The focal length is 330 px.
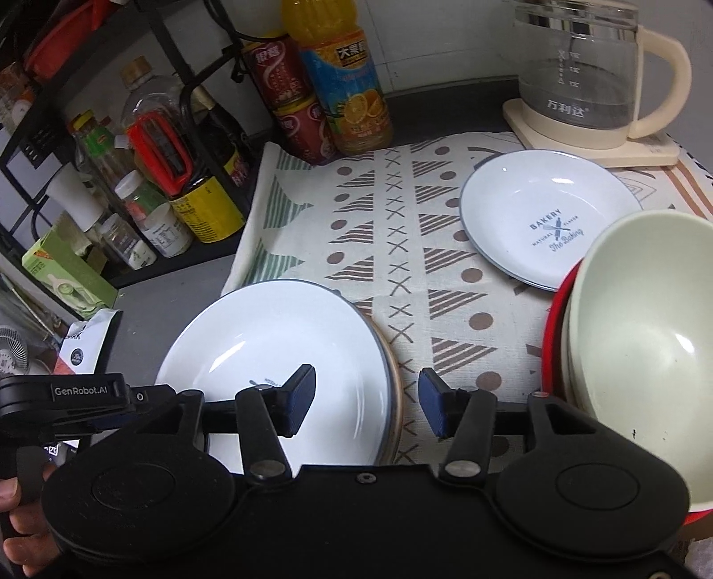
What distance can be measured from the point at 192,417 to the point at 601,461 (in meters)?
0.096

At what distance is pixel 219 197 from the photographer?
32.6 cm

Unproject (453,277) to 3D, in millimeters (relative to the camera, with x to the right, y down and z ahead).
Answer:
(75, -14, 273)

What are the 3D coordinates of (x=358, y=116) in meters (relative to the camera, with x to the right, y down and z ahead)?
(-0.007, -0.217, 0.367)

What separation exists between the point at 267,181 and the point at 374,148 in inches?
5.82

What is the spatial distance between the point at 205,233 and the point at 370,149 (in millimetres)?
234

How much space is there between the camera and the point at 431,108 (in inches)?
16.25

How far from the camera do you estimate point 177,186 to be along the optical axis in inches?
11.99

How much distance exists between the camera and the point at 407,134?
1.338 feet

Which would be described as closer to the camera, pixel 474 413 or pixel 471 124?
pixel 474 413

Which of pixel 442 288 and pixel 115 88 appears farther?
pixel 115 88

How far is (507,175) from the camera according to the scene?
293 mm

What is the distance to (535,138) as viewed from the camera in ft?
1.030

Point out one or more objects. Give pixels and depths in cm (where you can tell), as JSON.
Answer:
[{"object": "small white plate", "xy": [535, 218], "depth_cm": 27.6}, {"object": "large white plate", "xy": [276, 348], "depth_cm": 23.6}, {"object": "cream bowl", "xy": [646, 348], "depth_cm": 16.9}, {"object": "patterned cloth", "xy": [392, 250], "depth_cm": 31.1}, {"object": "glass kettle", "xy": [579, 76]}]

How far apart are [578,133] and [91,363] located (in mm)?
664

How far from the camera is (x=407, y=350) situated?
0.249 m

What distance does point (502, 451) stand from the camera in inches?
7.37
